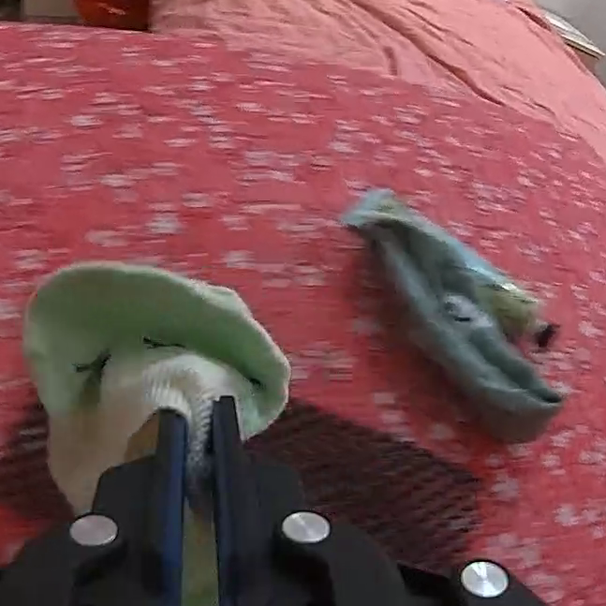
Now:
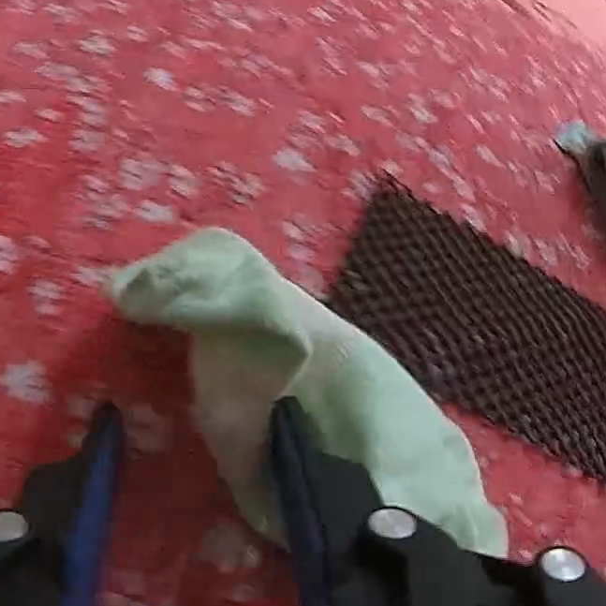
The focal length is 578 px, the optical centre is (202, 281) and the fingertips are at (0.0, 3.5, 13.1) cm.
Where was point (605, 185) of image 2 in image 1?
[384, 272]
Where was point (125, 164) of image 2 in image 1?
out of view
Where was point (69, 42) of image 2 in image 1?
out of view
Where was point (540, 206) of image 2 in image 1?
[298, 309]
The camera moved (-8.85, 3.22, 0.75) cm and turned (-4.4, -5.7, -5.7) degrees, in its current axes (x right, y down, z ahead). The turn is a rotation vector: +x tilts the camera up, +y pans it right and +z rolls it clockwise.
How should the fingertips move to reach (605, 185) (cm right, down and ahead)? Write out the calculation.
Same point in image 1: (384, 272)
Lens distortion: too large to triangulate
Depth by eye ≈ 22.1 cm
Right of the camera ≈ 19.0 cm
Down from the camera ≈ -4.5 cm
Offset = (right, down, depth) − fingertips = (19.0, -4.5, 22.1) − (0.0, 3.5, 13.1) = (19.0, -8.0, 9.0) cm
Would closing now pinch that exact spot? no
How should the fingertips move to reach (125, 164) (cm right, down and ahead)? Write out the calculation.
Same point in image 1: out of view, so can't triangulate
Depth by eye ≈ 18.8 cm
Right of the camera = (x − centre x) × depth ÷ focal length = (125 − 202) × 18.8 ÷ 578 = -2.5 cm
Down from the camera = (y − centre y) × depth ÷ focal length = (164 − 281) × 18.8 ÷ 578 = -3.8 cm
Offset = (right, down, depth) − fingertips = (-2.5, -3.8, 18.8) − (0.0, 3.5, 13.1) = (-2.5, -7.3, 5.7) cm
Would closing now pinch that exact spot? no
